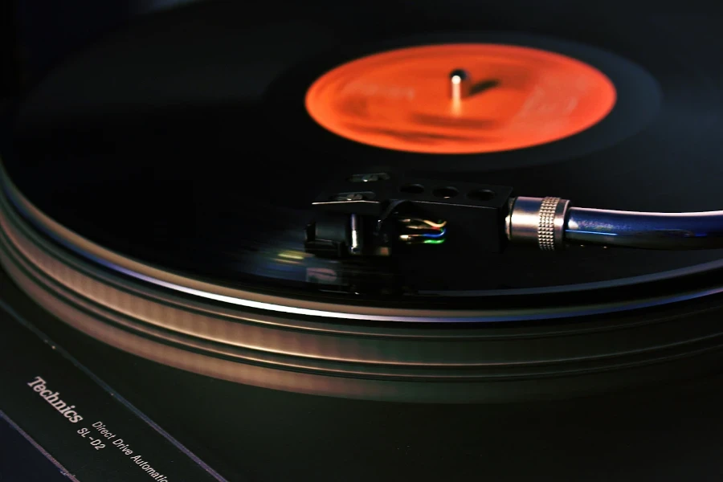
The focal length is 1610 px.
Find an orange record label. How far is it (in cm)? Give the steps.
Pixel: (460, 99)
Opposite edges: (306, 101), (614, 96)
Apparent size = √((614 - 306)² + (101 - 96)²) = 308 px
True size ≈ 10.0 cm
Depth = focal length · true size / apparent size = 1610 · 10.0 / 308 = 52.3 cm
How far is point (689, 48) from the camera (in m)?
0.521
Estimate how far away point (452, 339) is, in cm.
38.0
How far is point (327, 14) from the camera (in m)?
0.574
